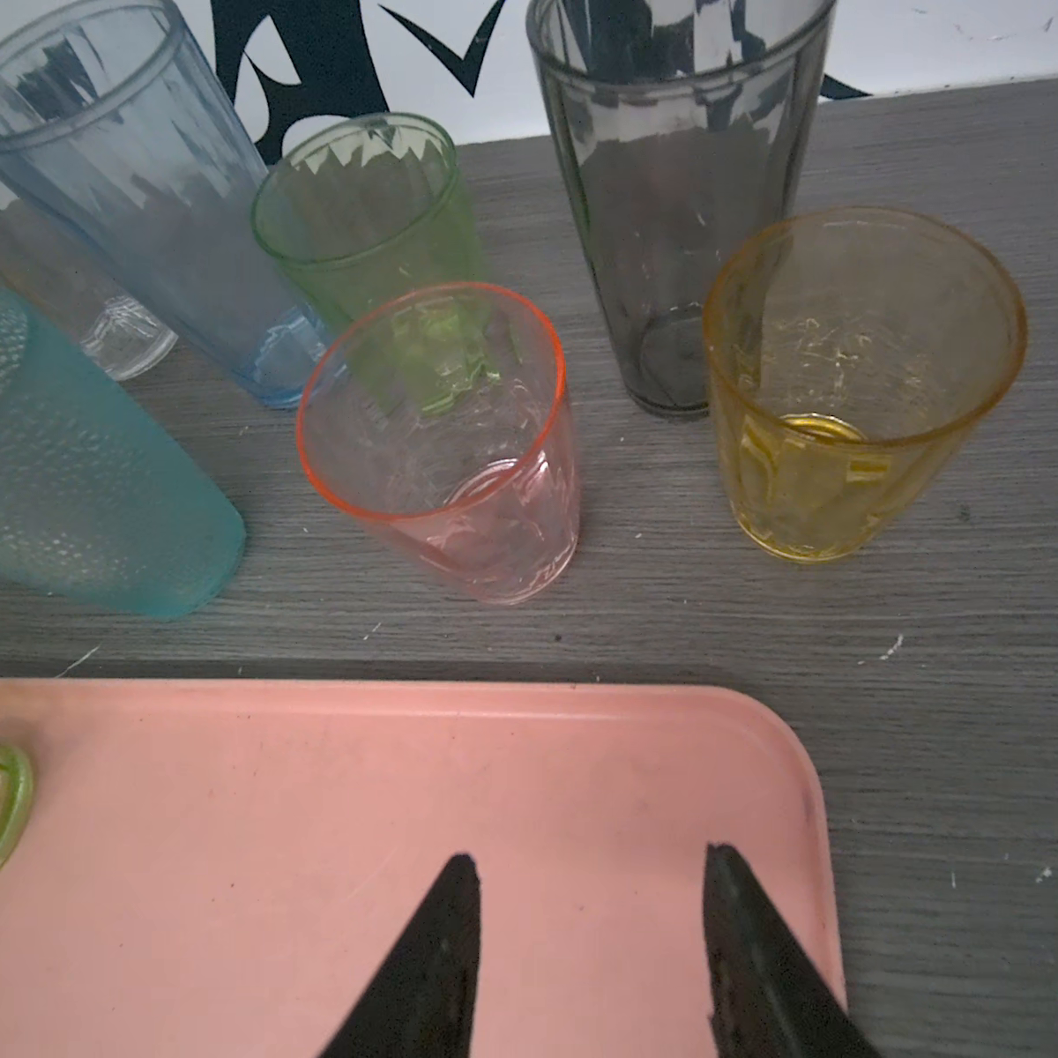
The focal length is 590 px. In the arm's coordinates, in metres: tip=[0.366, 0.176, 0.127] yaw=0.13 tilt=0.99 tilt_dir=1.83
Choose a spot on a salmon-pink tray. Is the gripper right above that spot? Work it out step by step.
Salmon-pink tray: pixel (334, 825)
Going straight down, the gripper lands at: (660, 879)
Offset right in the image ≈ -0.116 m
Offset up in the image ≈ 0.017 m
Image right, in the arm's axes = (cos(yaw), sin(yaw)) = (cos(0.13), sin(0.13)) = (0.992, 0.130)
Image up, in the arm's axes = (-sin(yaw), cos(yaw)) = (-0.130, 0.992)
Move = offset right · image right + offset up · image up = -0.116 · (0.992, 0.130) + 0.017 · (-0.130, 0.992) = (-0.117, 0.002) m
New position = tip + move = (0.366, 0.176) + (-0.117, 0.002) = (0.249, 0.178) m
Length of the move = √((-0.117)² + 0.002²) = 0.117 m
Lined up (within 0.02 m)? 0.117 ≥ 0.02, so no
